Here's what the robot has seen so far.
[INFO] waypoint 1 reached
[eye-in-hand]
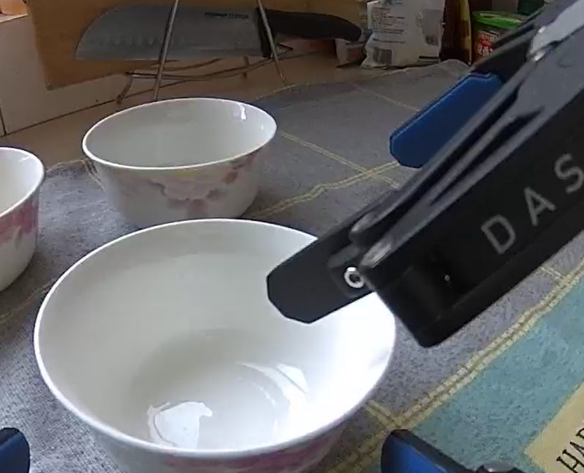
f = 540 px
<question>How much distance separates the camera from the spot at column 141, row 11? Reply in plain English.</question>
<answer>About 41 cm from the camera.</answer>
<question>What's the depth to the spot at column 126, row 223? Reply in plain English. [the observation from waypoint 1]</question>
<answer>Close to 31 cm.</answer>
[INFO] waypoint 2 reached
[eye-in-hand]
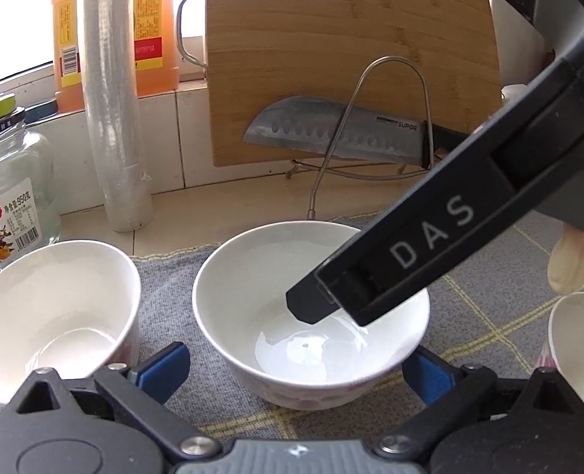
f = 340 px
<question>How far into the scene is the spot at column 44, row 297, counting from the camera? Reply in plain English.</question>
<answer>Close to 16 cm.</answer>
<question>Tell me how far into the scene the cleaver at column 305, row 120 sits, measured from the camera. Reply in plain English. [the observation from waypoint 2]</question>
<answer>About 27 cm from the camera.</answer>
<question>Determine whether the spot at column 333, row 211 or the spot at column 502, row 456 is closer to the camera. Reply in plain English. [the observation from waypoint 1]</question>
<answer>The spot at column 502, row 456 is nearer.</answer>
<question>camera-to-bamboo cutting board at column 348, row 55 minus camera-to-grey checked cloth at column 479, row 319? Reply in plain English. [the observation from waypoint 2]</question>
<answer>I'd say 7 cm.</answer>
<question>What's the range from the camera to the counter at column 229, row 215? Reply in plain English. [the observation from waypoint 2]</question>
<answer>It's about 31 cm away.</answer>
